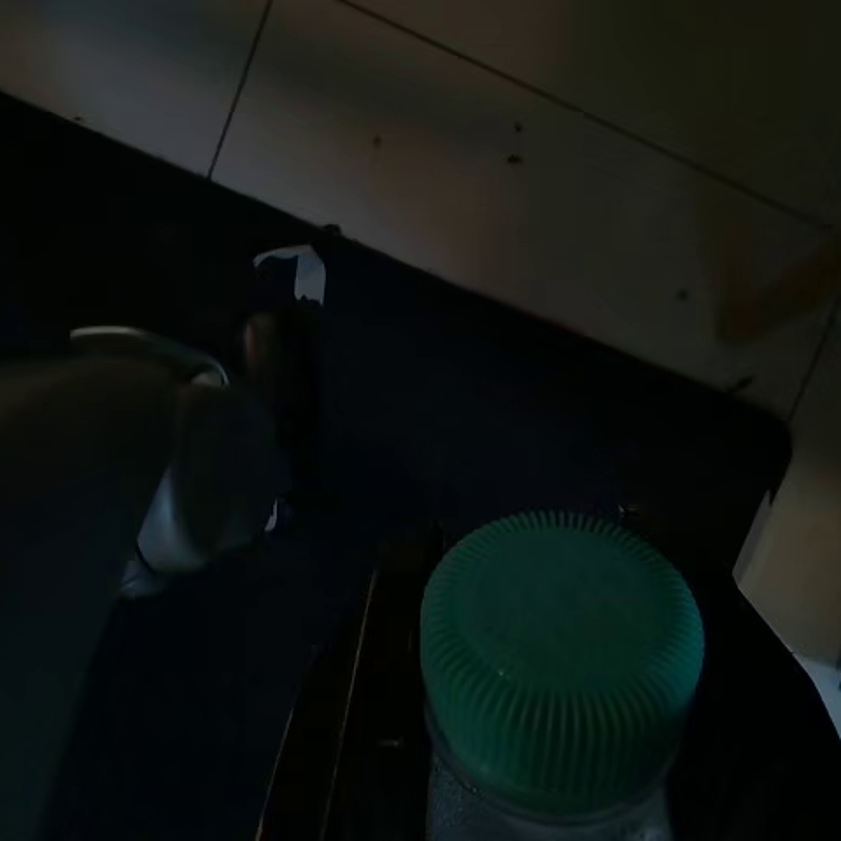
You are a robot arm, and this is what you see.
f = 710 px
I'm curious how wide the green cap is. Measure in inches. Roughly is fine. Reply in plain English. -> 1 inch, roughly.
